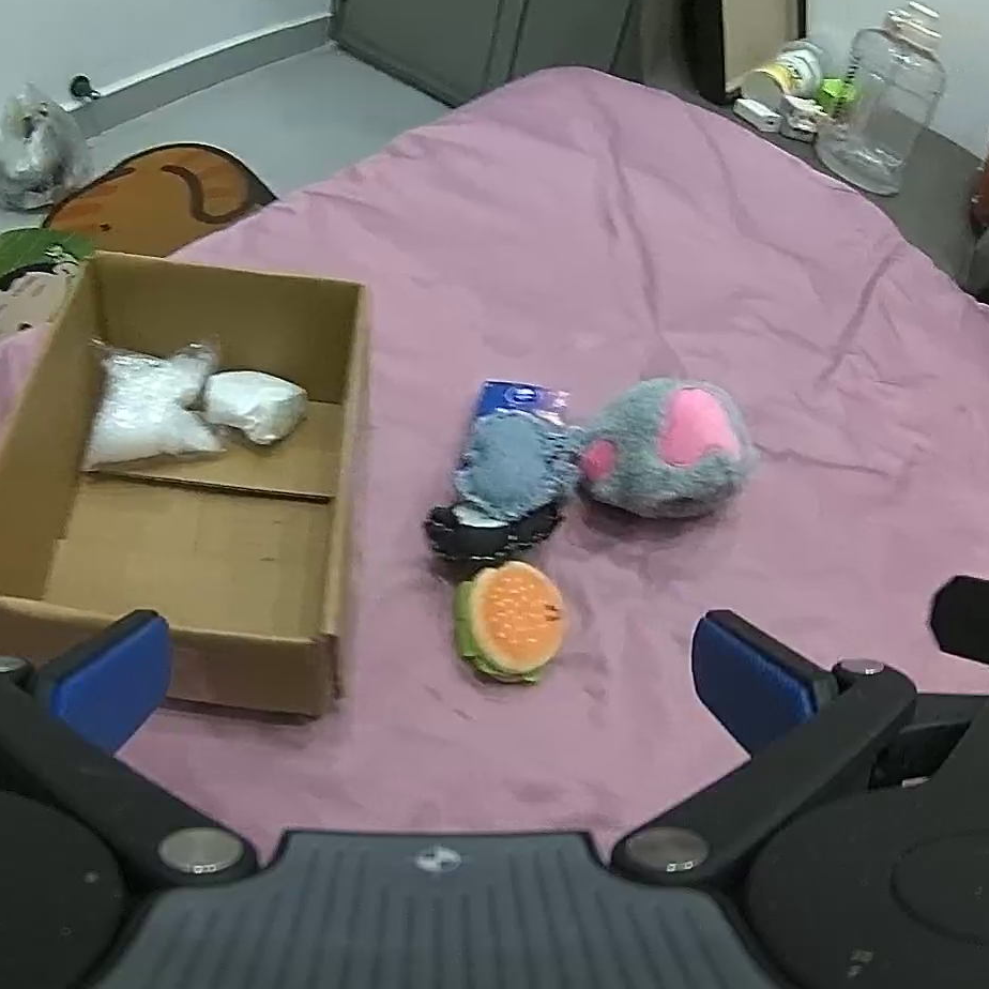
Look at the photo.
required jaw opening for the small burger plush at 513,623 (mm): 52
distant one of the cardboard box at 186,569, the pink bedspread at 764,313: pink bedspread
